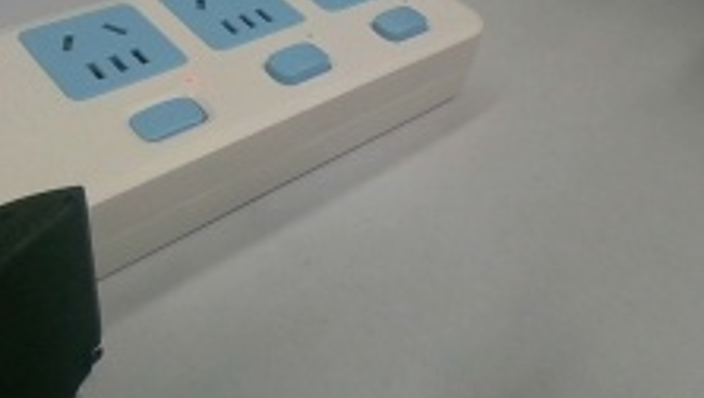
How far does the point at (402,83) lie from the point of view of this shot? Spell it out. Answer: Eight inches.
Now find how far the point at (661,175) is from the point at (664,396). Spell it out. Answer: Three inches.
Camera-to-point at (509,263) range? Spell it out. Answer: Eight inches.
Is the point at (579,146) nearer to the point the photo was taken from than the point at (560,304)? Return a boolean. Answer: False
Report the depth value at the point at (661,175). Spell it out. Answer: Nine inches.
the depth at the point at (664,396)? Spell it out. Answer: Seven inches.
